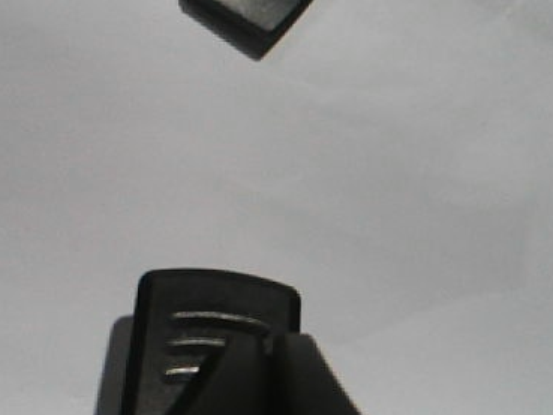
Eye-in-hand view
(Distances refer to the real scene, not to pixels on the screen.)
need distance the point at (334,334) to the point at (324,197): roughly 40 mm
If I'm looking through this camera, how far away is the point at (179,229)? roughly 198 mm
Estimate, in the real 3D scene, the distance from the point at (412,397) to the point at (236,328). roughly 54 mm
